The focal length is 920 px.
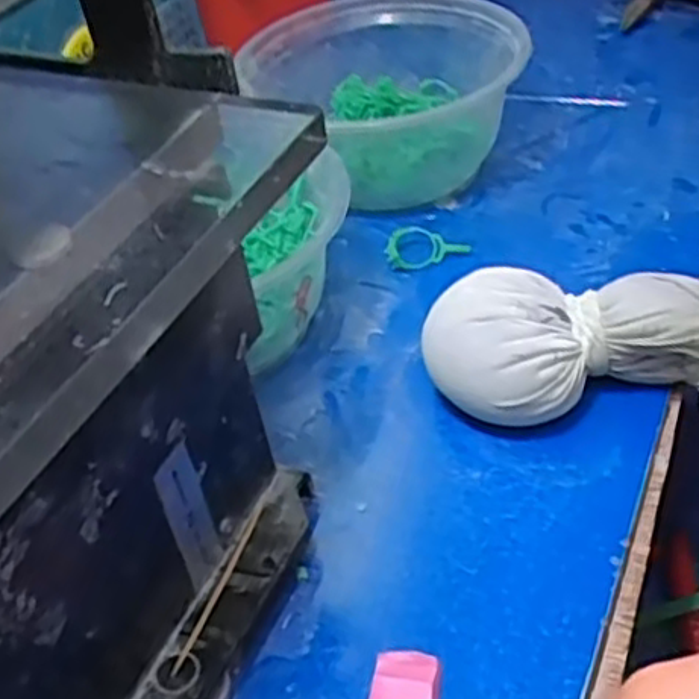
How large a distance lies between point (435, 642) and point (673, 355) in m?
0.129

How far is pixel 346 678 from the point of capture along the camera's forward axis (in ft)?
0.863

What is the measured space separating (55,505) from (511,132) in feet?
1.126

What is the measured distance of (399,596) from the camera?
28.0cm

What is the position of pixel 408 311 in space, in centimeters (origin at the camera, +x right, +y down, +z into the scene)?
(2.5, -1.6, 38.1)

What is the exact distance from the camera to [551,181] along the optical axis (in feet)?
1.436

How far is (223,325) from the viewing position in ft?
0.815

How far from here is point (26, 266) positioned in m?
0.164

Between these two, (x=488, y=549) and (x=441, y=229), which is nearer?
(x=488, y=549)

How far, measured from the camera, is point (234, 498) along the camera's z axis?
11.09 inches

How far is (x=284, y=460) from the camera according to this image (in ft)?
1.087

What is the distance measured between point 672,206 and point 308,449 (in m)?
0.204

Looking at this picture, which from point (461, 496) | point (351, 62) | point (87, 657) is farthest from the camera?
point (351, 62)

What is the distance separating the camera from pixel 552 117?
0.482 metres

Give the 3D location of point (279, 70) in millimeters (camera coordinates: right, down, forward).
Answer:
(-34, -137, 462)

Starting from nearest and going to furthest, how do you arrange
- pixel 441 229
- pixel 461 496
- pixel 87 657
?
pixel 87 657, pixel 461 496, pixel 441 229

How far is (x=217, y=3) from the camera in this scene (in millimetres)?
524

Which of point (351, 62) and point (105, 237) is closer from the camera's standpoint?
point (105, 237)

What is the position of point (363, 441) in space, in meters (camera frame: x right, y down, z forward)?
(0.005, 0.033, 0.332)

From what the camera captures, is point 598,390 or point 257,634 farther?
point 598,390

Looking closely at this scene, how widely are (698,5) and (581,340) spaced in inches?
13.14

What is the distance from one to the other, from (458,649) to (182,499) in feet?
0.298
